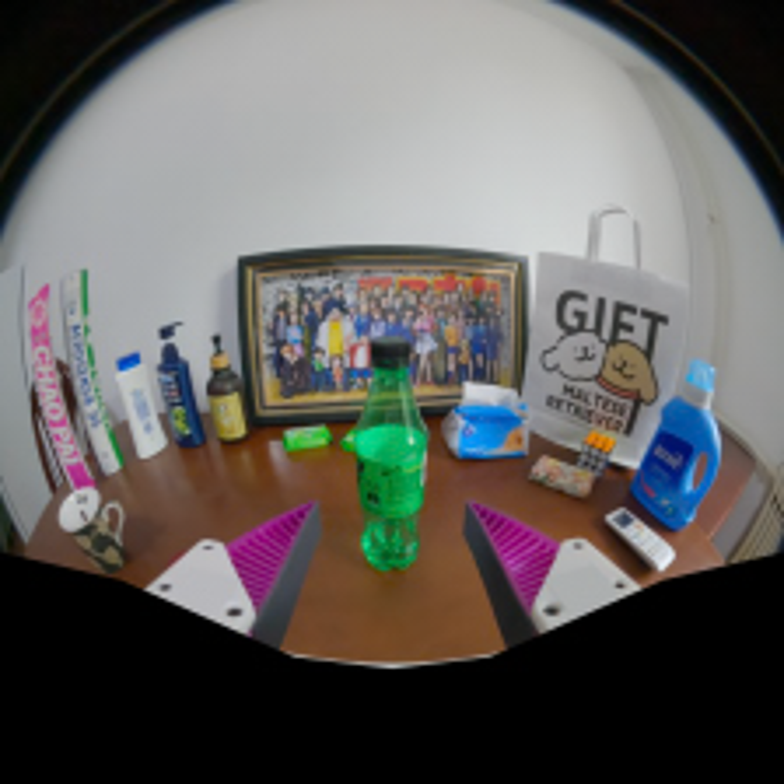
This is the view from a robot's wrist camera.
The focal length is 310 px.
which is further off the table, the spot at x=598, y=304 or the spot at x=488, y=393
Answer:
the spot at x=598, y=304
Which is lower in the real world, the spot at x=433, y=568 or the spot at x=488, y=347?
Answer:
the spot at x=433, y=568
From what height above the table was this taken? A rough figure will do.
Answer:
around 29 centimetres
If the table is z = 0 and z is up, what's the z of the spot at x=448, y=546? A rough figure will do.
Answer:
around 0 centimetres
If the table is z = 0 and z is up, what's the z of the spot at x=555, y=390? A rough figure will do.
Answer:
around 10 centimetres
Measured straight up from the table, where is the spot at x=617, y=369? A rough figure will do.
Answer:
around 17 centimetres
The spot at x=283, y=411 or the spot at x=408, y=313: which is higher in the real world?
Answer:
the spot at x=408, y=313
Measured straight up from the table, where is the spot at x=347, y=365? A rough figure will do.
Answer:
around 12 centimetres
